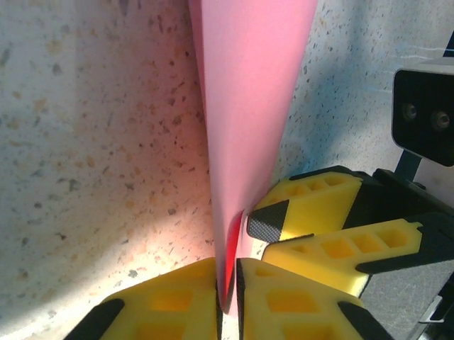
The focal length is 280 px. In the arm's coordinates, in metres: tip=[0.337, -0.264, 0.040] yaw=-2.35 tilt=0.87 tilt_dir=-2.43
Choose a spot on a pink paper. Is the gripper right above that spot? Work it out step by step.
Pink paper: pixel (250, 42)
Going straight down, the gripper lands at: (174, 231)
Error right in the image ≈ 0.037 m
Error up in the image ≈ 0.066 m
Image right, in the arm's axes = (cos(yaw), sin(yaw)) = (cos(-2.35), sin(-2.35)) = (-0.703, -0.711)
Image up, in the arm's axes = (-sin(yaw), cos(yaw)) = (0.711, -0.703)
Move = error right × image right + error up × image up = 0.037 × (-0.703, -0.711) + 0.066 × (0.711, -0.703) = (0.021, -0.073) m
Goal = tip + move = (0.337, -0.264) + (0.021, -0.073) = (0.358, -0.337) m
Distance to move = √(0.021² + (-0.073)²) = 0.076 m
Lined up (within 0.02 m)? 0.076 ≥ 0.02, so no
